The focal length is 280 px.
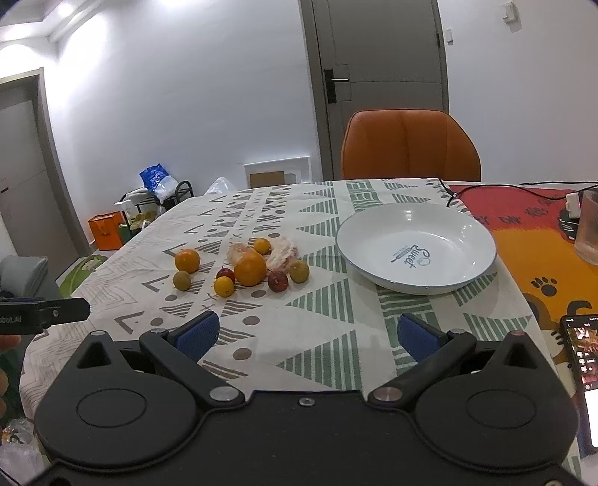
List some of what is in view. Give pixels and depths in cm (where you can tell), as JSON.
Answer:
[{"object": "white bowl", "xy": [464, 274]}, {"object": "orange chair", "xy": [410, 146], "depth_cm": 84.6}, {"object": "phone", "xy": [583, 369]}, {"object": "glass", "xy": [590, 228]}]

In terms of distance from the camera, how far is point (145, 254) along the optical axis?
453mm

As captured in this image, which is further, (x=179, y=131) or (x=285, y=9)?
(x=179, y=131)

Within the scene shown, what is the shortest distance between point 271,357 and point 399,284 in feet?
0.46

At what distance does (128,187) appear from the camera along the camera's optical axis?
2032 millimetres

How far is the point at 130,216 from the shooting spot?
2025 mm

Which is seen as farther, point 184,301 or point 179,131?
point 179,131

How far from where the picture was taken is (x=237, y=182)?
1.95m

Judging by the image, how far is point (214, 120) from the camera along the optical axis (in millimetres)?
1729

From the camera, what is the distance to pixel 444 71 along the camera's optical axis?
1.38 m

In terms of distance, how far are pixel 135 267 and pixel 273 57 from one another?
163.9 centimetres

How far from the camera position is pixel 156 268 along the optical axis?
0.41 meters

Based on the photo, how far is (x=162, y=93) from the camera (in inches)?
64.12

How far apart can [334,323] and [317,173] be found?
5.521ft

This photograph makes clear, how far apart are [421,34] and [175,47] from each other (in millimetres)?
1681

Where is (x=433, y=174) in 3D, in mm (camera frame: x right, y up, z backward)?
(426, 245, -849)

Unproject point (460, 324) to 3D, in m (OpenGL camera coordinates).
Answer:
(0.155, -0.078, -0.243)

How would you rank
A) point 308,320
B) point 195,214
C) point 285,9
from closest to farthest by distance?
point 308,320 < point 195,214 < point 285,9
